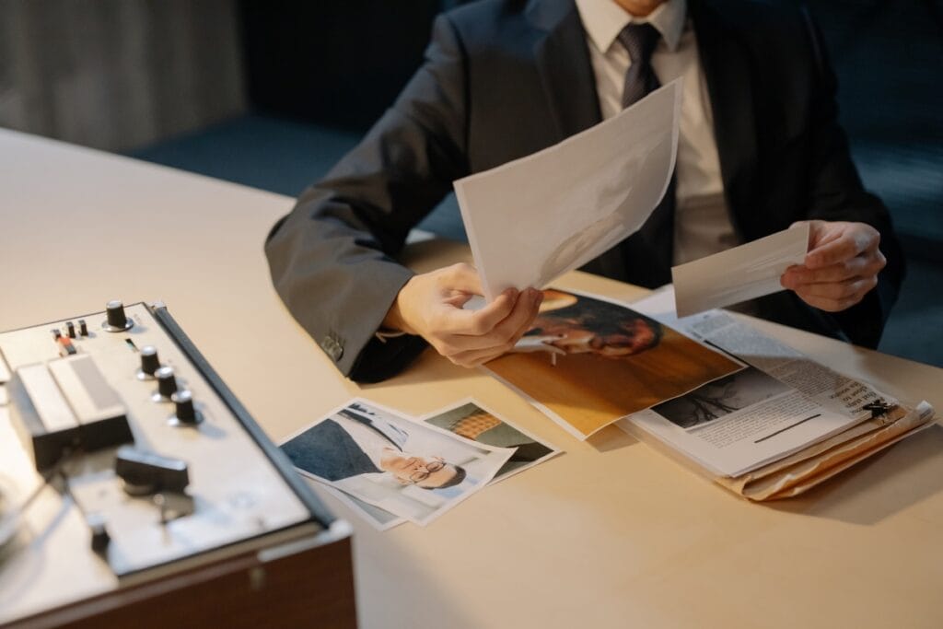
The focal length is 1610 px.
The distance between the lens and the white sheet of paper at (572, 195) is 1.402 metres.
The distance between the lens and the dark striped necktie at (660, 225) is 1.839 metres.
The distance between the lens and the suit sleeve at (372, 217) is 1.773 metres.
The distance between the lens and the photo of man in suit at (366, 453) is 1.388 metres.
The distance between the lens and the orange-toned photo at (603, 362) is 1.502 metres.
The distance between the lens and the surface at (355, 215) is 1.745 metres.
